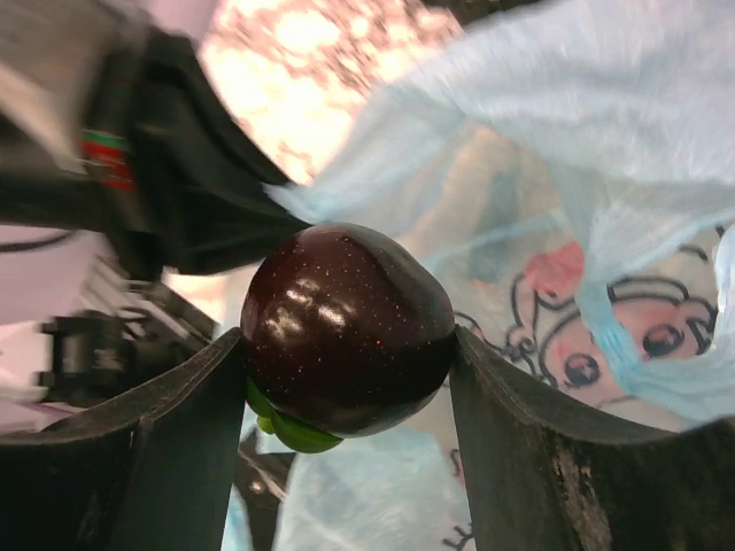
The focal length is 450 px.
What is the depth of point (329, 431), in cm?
12.7
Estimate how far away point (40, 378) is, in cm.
38.6
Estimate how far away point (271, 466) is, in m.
0.423
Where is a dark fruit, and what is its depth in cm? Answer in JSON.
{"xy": [345, 327], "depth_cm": 11.4}
